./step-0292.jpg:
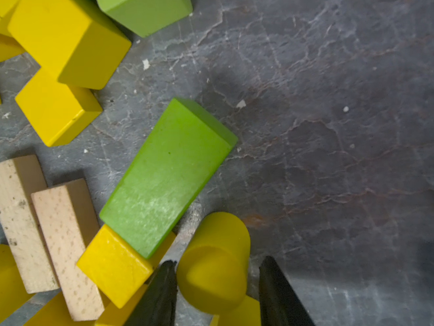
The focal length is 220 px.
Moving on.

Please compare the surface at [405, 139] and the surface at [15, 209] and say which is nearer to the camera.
The surface at [405, 139].
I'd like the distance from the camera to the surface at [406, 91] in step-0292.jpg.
9.5 cm.
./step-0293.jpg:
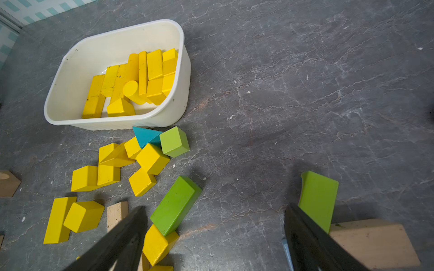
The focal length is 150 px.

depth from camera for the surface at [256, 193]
19.7 cm.
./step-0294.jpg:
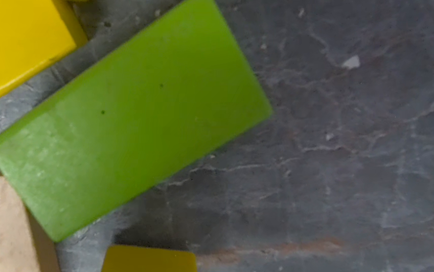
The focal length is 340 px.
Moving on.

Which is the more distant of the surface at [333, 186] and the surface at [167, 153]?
The surface at [333, 186].
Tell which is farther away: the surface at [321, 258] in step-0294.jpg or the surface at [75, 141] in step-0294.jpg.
The surface at [321, 258] in step-0294.jpg.
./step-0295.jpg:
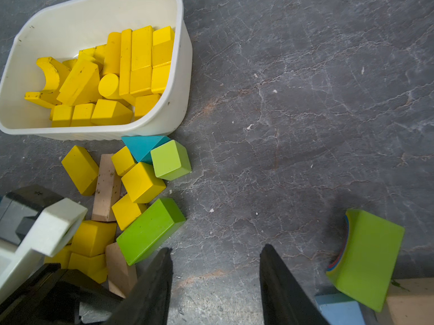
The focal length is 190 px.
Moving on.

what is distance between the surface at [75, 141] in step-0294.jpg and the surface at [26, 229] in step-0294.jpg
4.0 cm.
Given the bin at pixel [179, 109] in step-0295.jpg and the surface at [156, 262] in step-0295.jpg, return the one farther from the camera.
The bin at pixel [179, 109] in step-0295.jpg.
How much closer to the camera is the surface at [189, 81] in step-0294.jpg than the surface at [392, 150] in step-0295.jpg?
10.0 cm.
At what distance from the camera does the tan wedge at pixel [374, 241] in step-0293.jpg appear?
13.5 cm.
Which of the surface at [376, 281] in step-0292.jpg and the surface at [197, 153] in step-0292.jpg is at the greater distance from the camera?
The surface at [376, 281] in step-0292.jpg.
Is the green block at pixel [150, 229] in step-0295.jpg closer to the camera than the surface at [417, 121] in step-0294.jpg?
No.
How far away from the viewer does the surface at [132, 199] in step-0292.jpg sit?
9.5 cm.
